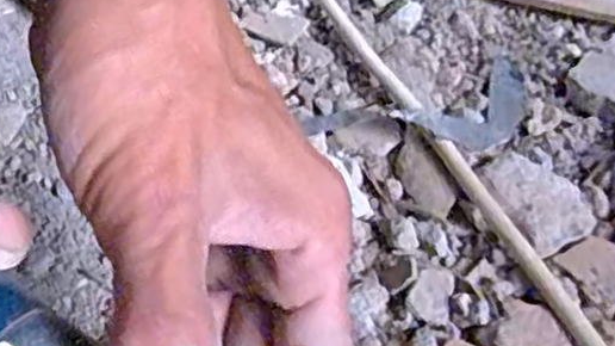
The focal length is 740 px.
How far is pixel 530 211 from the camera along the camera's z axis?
0.36 meters

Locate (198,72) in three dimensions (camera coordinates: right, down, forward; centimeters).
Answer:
(-2.7, -2.5, 17.8)

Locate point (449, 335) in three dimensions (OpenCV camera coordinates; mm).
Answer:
(62, 72, 343)

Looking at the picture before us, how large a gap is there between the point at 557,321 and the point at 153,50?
240 millimetres

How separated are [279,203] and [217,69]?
0.04m

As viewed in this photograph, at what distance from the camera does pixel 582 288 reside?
1.169ft

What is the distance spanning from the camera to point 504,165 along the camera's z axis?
38.2 cm

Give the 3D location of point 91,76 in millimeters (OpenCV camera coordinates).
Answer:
(-51, -22, 167)

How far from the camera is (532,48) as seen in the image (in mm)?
445

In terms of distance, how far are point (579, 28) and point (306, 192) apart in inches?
12.46

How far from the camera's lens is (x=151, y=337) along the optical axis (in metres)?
0.14

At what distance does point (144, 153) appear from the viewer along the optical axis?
6.47 inches

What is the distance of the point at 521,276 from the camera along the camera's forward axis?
1.150 ft

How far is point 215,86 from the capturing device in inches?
7.11

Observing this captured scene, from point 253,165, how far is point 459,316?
0.19 metres

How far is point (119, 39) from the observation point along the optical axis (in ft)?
0.56

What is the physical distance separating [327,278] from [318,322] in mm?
14
